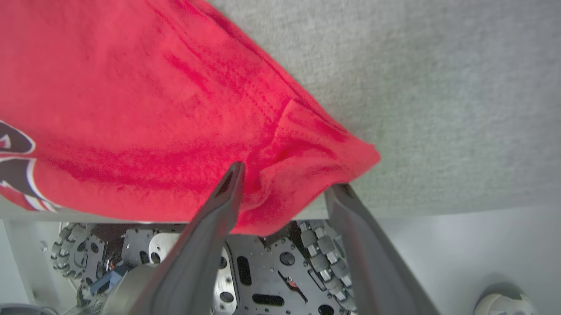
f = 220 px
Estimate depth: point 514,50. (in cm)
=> Measured from the camera, point 514,50 is 7.3 centimetres away.
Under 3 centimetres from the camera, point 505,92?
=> No.
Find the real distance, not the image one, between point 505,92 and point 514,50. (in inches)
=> Straight-line distance, point 505,92 to point 514,50: 0.6 inches.
